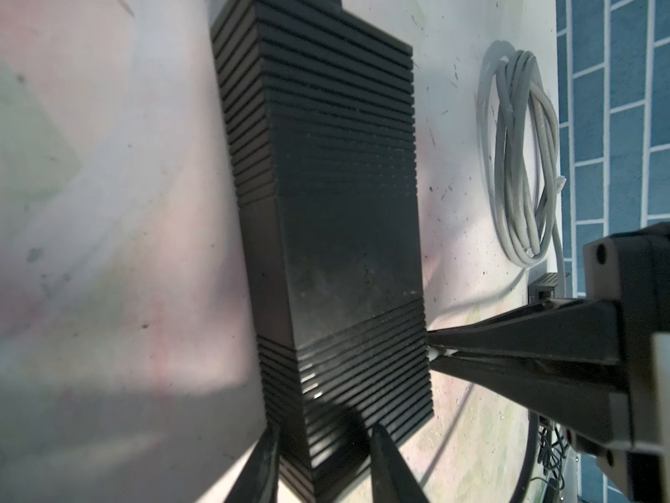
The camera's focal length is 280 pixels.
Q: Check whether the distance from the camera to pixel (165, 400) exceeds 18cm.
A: no
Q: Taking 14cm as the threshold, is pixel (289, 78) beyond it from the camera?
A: no
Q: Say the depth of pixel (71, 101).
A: 6.6cm
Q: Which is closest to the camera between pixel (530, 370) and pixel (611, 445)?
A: pixel (611, 445)
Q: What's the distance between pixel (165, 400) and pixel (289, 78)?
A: 9.3cm
